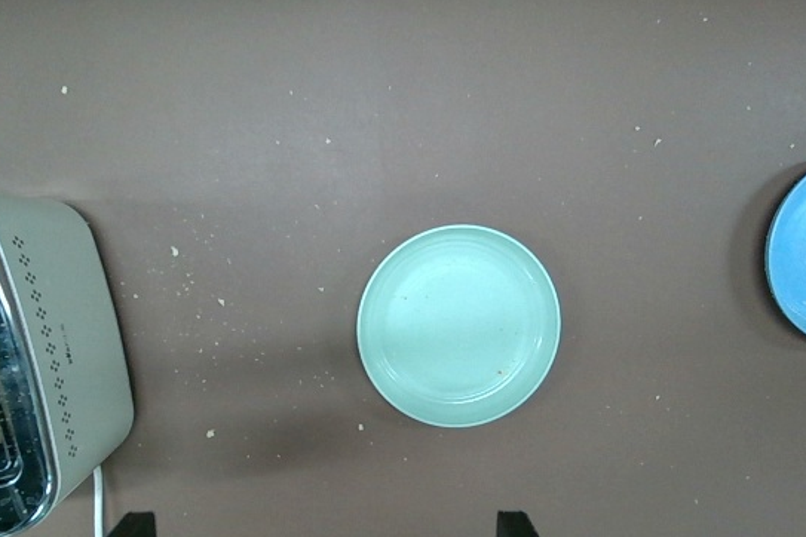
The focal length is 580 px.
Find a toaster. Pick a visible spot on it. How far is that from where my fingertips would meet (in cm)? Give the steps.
Where the fingertips would meet: at (329, 523), depth ~ 16.4 cm
Toaster: at (15, 258), depth ~ 39.4 cm
Ahead = object depth - fingertip depth = 39.4 - 16.4 = 23.0 cm
Right of the fingertips ~ -23.2 cm
Down from the fingertips ~ -9.5 cm
Total distance = sqrt(ahead**2 + right**2 + down**2) = sqrt(23.0**2 + (-23.2)**2 + (-9.5)**2) = 34.0 cm
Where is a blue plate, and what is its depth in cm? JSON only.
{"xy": [800, 244], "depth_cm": 57.8}
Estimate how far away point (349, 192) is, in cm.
55.5
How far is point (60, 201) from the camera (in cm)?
54.1
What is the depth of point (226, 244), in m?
0.555
